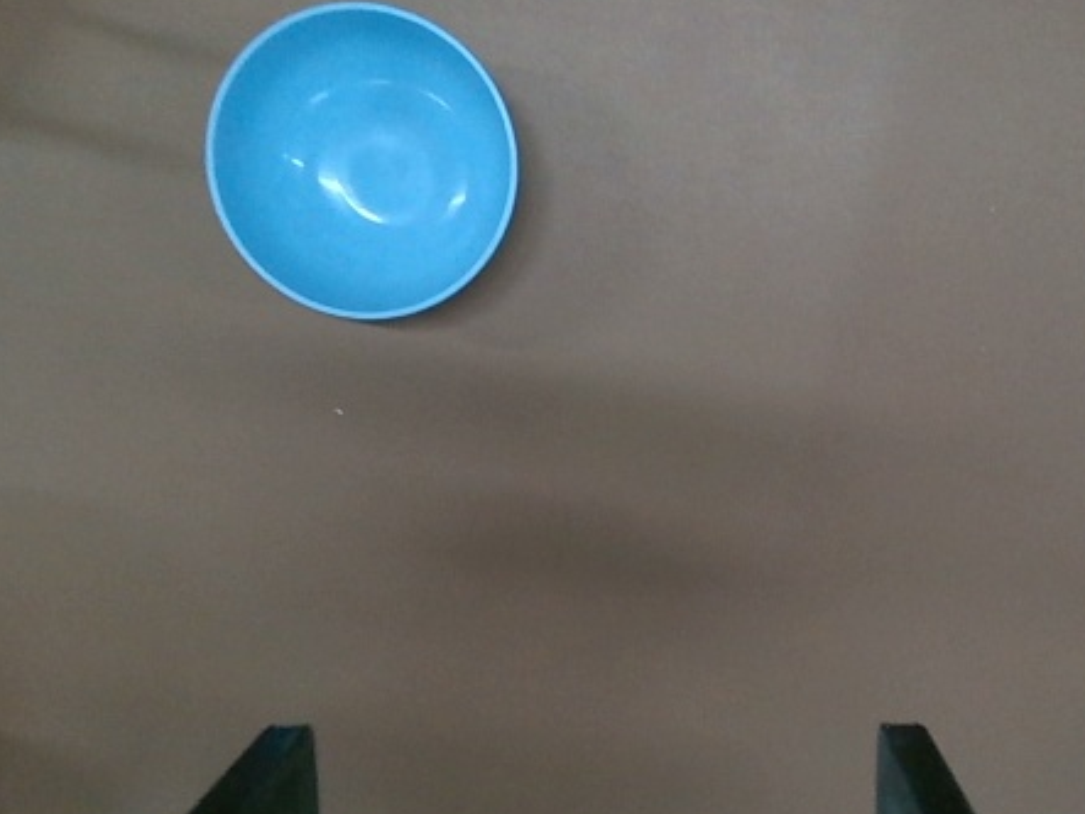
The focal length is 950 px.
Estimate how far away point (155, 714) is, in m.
0.510
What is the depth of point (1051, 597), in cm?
51.1
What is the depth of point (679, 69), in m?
0.457
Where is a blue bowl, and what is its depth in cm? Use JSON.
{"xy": [361, 140], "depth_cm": 44.4}
